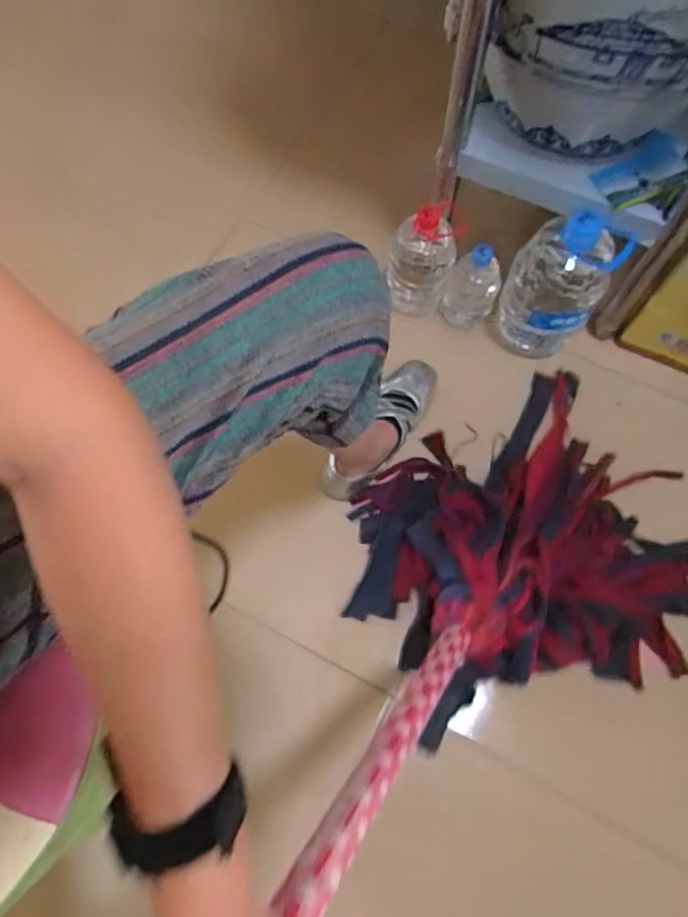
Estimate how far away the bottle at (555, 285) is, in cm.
90.0
